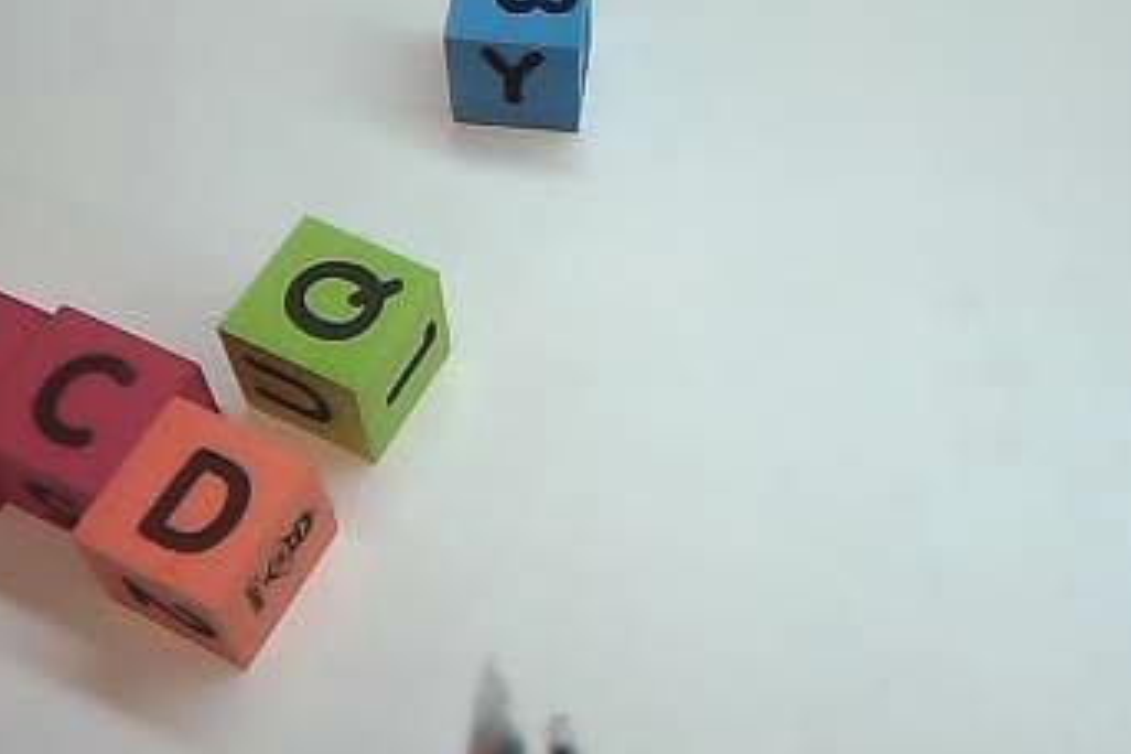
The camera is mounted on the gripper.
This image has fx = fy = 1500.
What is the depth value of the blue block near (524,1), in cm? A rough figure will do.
56
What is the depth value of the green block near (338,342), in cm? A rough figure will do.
47
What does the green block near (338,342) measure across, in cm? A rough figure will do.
7
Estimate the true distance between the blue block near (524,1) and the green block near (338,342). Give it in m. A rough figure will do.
0.16
